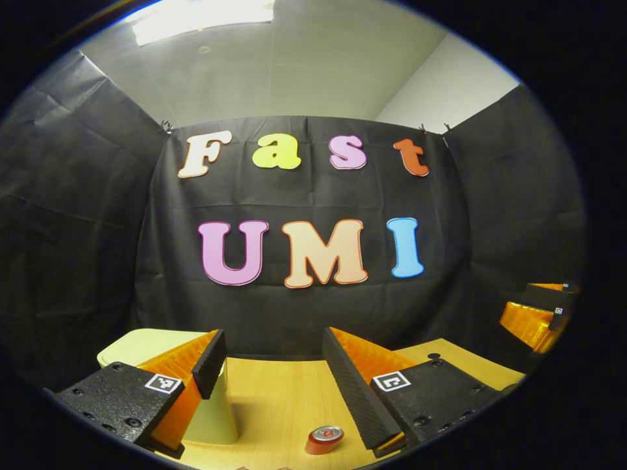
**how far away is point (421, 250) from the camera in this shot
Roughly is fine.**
83 centimeters

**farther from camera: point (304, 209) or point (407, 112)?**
Point (407, 112)

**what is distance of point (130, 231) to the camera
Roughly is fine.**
65 centimeters

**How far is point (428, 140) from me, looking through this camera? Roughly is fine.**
95 centimeters

